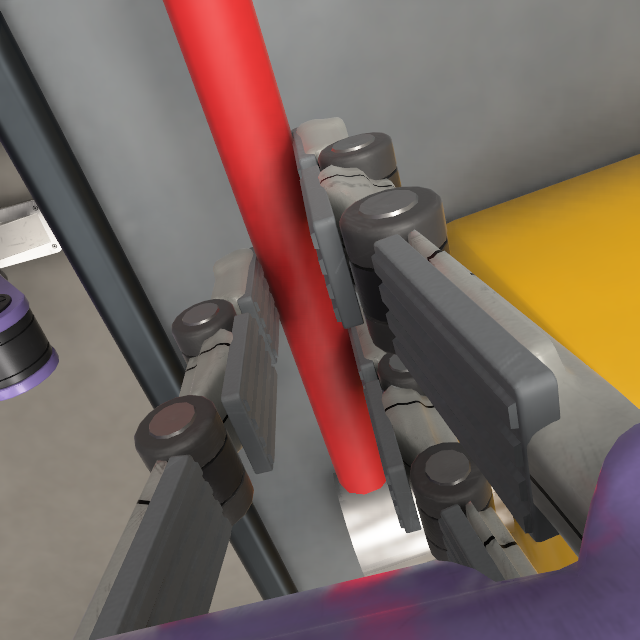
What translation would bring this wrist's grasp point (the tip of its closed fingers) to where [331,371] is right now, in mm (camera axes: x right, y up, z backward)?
(8, -19, -17)

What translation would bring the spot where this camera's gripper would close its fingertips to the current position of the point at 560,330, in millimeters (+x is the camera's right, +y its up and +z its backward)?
(77, -8, -29)

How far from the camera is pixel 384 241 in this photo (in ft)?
0.25

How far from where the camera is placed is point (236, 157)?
133mm

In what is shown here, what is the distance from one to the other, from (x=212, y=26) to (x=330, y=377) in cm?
9.2

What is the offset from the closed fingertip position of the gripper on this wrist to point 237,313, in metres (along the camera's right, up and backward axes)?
(-0.015, -0.003, 0.011)

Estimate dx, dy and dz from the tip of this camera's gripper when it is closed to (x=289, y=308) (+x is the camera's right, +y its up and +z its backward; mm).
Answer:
(-4, -2, -7)

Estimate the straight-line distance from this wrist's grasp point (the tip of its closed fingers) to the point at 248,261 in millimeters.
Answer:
18

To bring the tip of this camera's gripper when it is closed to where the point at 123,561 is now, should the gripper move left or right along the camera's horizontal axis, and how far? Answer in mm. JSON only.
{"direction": "left", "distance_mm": 22}

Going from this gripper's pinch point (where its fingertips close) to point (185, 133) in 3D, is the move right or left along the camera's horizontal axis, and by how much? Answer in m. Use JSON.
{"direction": "left", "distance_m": 0.048}

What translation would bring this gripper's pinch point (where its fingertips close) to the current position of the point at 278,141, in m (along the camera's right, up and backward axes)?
(-0.005, 0.036, 0.014)

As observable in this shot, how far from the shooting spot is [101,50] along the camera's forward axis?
211mm

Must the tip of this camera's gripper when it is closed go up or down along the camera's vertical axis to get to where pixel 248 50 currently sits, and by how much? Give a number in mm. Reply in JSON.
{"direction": "up", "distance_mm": 52}

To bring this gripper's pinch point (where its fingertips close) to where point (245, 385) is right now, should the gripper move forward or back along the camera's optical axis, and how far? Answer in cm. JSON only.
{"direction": "back", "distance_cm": 3.9}

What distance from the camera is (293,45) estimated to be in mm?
220

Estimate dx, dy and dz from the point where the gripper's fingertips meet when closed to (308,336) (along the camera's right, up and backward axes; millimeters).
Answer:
(1, -9, -11)

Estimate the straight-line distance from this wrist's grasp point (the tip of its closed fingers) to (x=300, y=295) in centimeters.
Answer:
0.4

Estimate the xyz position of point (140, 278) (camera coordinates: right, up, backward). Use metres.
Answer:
(-0.079, 0.018, -0.255)
